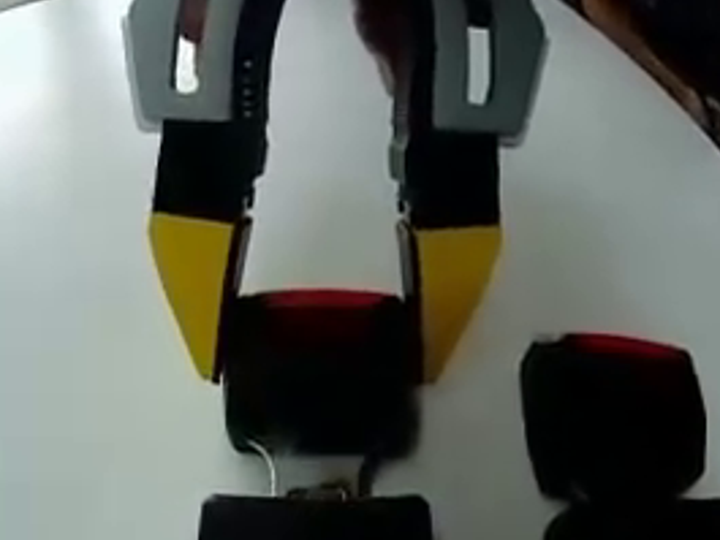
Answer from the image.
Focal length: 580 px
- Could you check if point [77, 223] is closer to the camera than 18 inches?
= yes
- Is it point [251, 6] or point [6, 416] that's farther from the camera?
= point [6, 416]
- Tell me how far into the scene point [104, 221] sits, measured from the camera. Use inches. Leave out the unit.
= 9.1
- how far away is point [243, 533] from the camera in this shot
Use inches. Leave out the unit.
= 3.9
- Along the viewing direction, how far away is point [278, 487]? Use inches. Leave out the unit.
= 5.4
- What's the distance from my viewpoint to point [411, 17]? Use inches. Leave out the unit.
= 5.2
